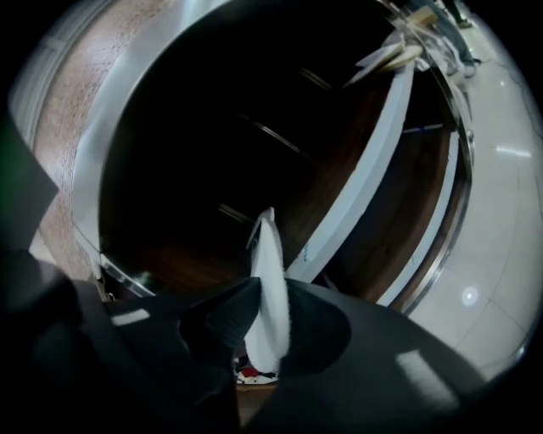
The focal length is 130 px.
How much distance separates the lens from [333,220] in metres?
0.14

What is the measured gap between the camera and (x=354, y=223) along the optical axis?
0.430ft

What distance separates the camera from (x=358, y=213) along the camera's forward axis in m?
0.13

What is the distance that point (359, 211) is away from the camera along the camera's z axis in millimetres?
128

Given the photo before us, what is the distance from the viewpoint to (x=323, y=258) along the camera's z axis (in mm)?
141

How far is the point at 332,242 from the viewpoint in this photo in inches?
5.36

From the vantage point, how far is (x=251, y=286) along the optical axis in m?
0.09

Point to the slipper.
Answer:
(268, 279)

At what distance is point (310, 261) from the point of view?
0.14 metres
